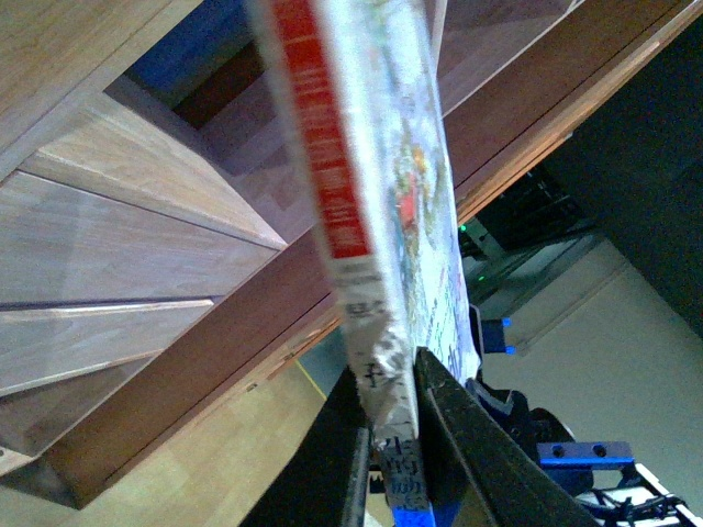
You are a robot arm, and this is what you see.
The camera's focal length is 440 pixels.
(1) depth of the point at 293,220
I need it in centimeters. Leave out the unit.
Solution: 83.2
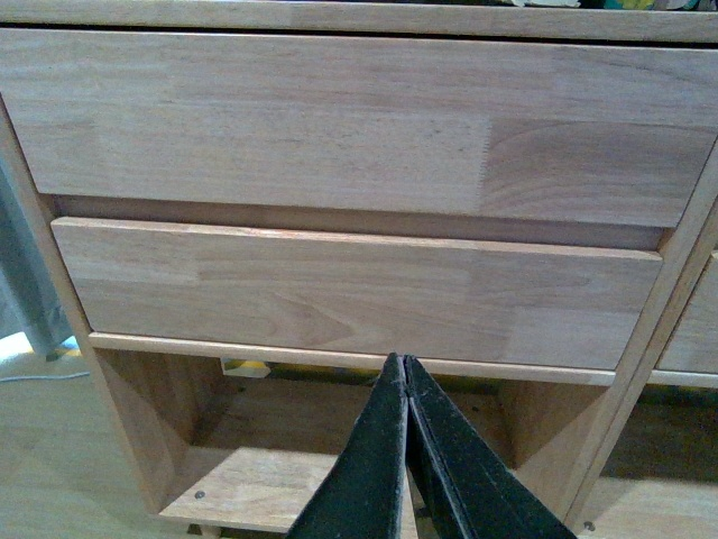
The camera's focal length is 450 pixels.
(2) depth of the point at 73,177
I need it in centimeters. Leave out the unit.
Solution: 37.9
